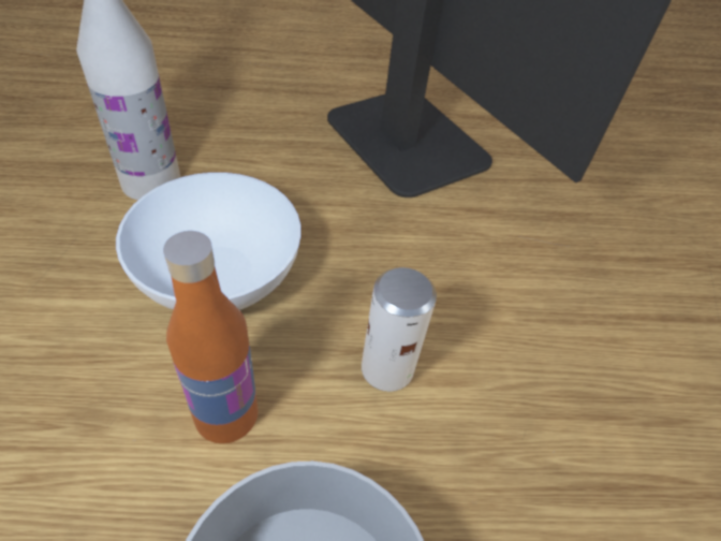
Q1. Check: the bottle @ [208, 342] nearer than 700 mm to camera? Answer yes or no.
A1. yes

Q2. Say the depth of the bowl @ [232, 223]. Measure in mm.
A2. 656 mm

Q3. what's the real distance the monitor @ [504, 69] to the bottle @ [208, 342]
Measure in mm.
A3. 431 mm

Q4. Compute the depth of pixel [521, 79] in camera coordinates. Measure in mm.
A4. 582 mm

